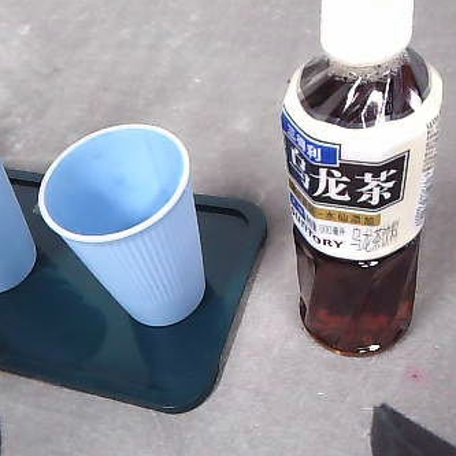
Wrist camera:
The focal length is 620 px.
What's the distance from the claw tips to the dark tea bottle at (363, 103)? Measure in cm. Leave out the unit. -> 15.0
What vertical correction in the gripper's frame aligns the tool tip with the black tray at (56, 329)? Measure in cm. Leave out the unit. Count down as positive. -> +10.7
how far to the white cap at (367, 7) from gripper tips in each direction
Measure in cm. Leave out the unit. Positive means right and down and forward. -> [+6.1, -8.2, +12.3]
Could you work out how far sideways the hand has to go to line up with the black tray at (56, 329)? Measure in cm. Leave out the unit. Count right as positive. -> -8.6
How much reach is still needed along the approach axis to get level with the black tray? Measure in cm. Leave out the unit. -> 26.8
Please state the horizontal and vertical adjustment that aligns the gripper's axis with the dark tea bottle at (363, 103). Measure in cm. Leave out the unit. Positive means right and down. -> [+6.3, -5.1]
